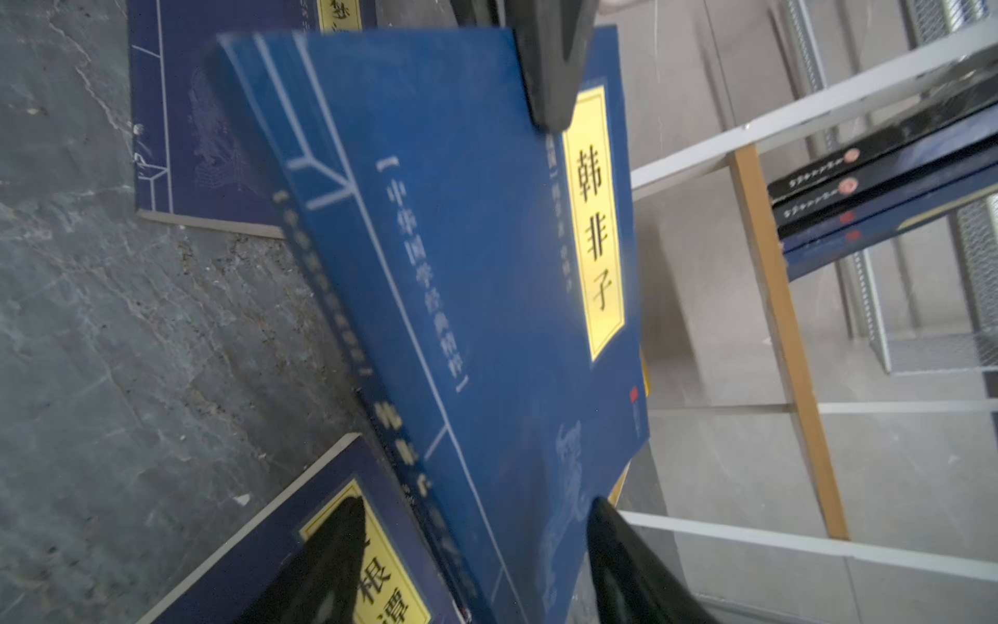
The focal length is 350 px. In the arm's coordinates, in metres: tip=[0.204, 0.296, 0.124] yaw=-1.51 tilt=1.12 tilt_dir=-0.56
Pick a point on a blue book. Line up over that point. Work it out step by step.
Blue book: at (459, 222)
Where the gripper would land: (472, 512)
Gap right in the picture ≈ -0.035 m
Gap up in the picture ≈ 0.057 m
Picture right, in the arm's axes = (cos(yaw), sin(yaw)) = (cos(-1.51), sin(-1.51)) = (0.061, -0.998)
Picture up, in the arm's axes = (-sin(yaw), cos(yaw)) = (0.998, 0.061)
Move = gap right × picture right + gap up × picture up = -0.035 × (0.061, -0.998) + 0.057 × (0.998, 0.061) = (0.055, 0.038) m
Target = tip + move = (0.204, 0.296) + (0.055, 0.038) = (0.259, 0.334) m
Length of the move = √(0.055² + 0.038²) = 0.067 m
Lined up already (within 0.02 m)? 0.067 ≥ 0.02, so no
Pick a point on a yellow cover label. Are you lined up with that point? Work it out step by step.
Yellow cover label: at (587, 135)
Where the gripper would land: (472, 512)
Gap right in the picture ≈ 0.017 m
Gap up in the picture ≈ 0.112 m
Picture right, in the arm's axes = (cos(yaw), sin(yaw)) = (cos(-1.51), sin(-1.51)) = (0.061, -0.998)
Picture up, in the arm's axes = (-sin(yaw), cos(yaw)) = (0.998, 0.061)
Move = gap right × picture right + gap up × picture up = 0.017 × (0.061, -0.998) + 0.112 × (0.998, 0.061) = (0.113, -0.010) m
Target = tip + move = (0.204, 0.296) + (0.113, -0.010) = (0.317, 0.286) m
Length of the move = √(0.113² + (-0.010)²) = 0.113 m
Lined up (within 0.02 m)? 0.113 ≥ 0.02, so no
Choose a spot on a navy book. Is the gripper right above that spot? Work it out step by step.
Navy book: at (199, 187)
Where the gripper would land: (472, 512)
Gap right in the picture ≈ -0.060 m
Gap up in the picture ≈ 0.117 m
Picture right, in the arm's axes = (cos(yaw), sin(yaw)) = (cos(-1.51), sin(-1.51)) = (0.061, -0.998)
Picture up, in the arm's axes = (-sin(yaw), cos(yaw)) = (0.998, 0.061)
Move = gap right × picture right + gap up × picture up = -0.060 × (0.061, -0.998) + 0.117 × (0.998, 0.061) = (0.113, 0.067) m
Target = tip + move = (0.204, 0.296) + (0.113, 0.067) = (0.317, 0.363) m
Length of the move = √(0.113² + 0.067²) = 0.131 m
Lined up (within 0.02 m)? 0.131 ≥ 0.02, so no
